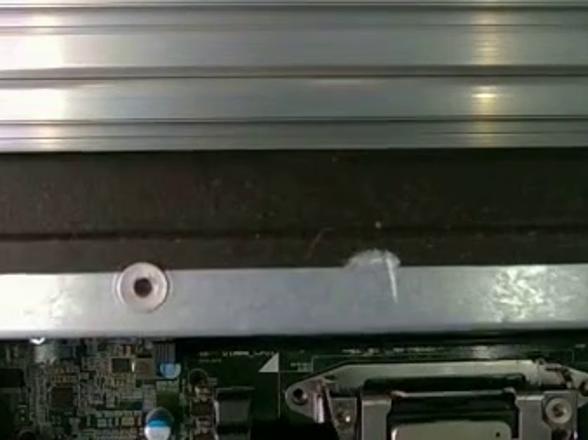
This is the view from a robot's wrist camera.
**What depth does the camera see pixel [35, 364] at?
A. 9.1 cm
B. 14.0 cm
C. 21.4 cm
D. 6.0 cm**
C

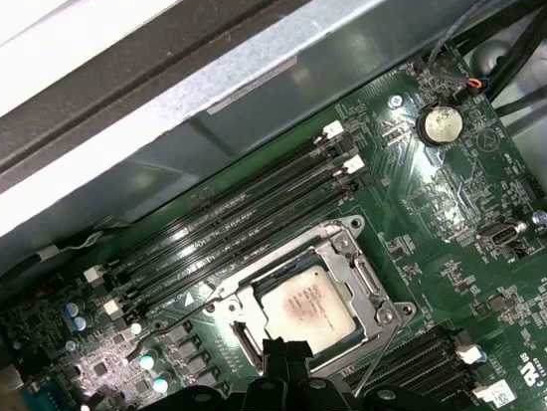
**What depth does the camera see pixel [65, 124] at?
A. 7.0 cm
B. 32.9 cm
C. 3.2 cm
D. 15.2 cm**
A

